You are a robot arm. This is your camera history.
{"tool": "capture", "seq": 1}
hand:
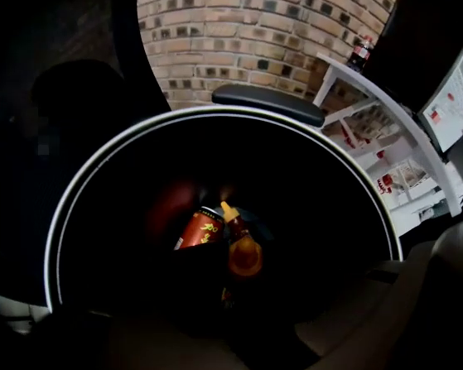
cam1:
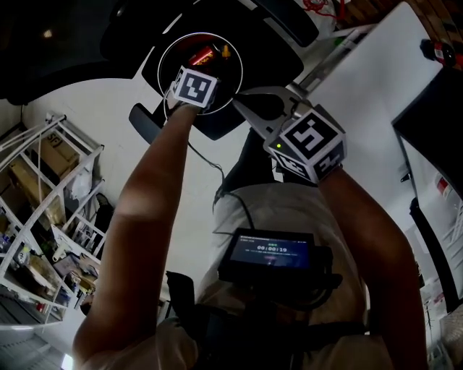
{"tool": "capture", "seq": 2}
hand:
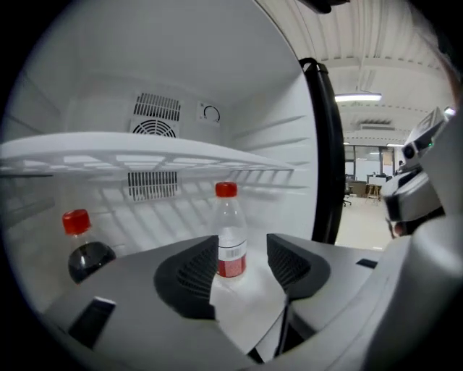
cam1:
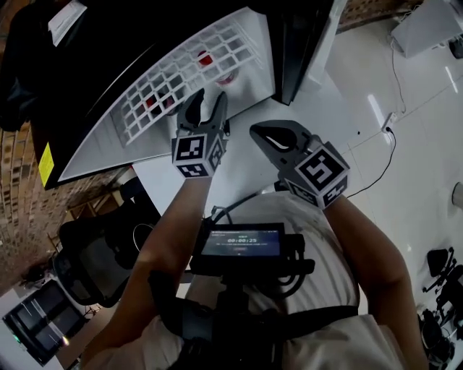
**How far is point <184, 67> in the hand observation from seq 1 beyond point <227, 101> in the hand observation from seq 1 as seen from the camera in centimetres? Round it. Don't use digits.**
seventeen centimetres

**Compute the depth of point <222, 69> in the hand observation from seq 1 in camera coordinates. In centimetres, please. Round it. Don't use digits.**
thirty-nine centimetres

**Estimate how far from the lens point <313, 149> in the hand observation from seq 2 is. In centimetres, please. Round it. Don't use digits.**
fifteen centimetres

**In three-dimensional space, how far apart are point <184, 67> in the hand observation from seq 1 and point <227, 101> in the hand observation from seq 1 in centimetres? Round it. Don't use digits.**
forty-two centimetres

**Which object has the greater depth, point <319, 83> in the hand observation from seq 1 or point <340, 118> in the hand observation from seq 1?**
point <319, 83> in the hand observation from seq 1

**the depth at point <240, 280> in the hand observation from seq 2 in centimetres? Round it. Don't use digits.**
fifteen centimetres

